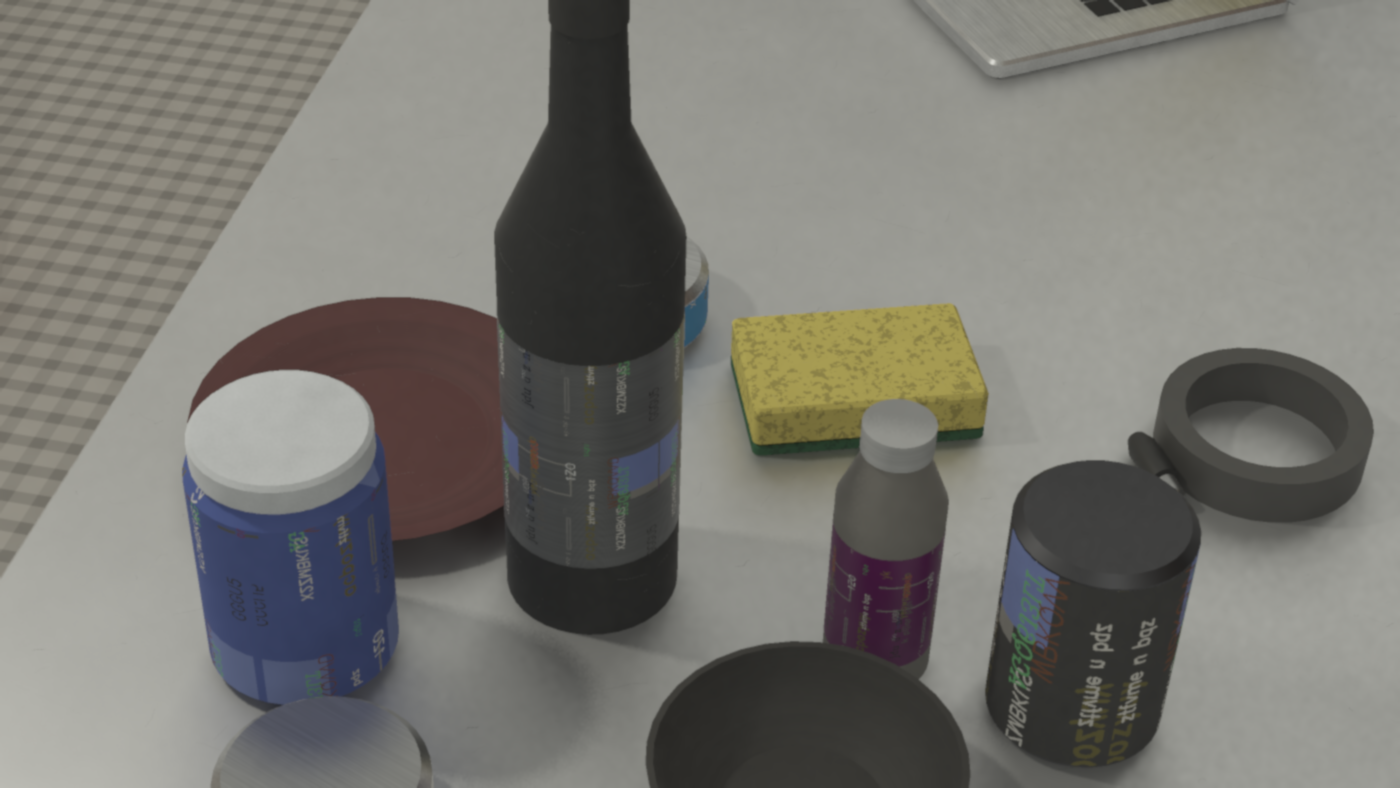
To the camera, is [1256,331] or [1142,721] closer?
[1142,721]

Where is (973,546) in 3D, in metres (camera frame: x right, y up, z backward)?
(0.124, -0.069, -1.049)

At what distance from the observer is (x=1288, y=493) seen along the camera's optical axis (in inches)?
41.54

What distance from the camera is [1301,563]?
1046mm

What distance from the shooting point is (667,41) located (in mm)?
1379

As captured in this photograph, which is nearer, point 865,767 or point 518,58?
point 865,767

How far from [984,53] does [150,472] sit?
560 mm

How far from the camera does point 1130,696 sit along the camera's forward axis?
921 mm

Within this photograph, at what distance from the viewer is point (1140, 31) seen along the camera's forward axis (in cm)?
138.0

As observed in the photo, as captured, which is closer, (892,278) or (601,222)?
(601,222)

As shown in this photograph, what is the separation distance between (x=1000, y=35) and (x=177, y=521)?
1.941 ft

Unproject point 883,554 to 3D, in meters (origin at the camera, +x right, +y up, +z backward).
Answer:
(0.074, -0.064, -0.927)

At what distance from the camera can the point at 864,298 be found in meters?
1.190

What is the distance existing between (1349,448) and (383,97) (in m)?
0.579

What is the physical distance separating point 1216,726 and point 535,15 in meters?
0.648

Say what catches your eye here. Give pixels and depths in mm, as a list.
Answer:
- sponge (850, 370): 1099 mm
- jar (291, 536): 897 mm

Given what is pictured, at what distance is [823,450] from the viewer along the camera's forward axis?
1096 mm

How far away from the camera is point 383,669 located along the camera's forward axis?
98.2cm
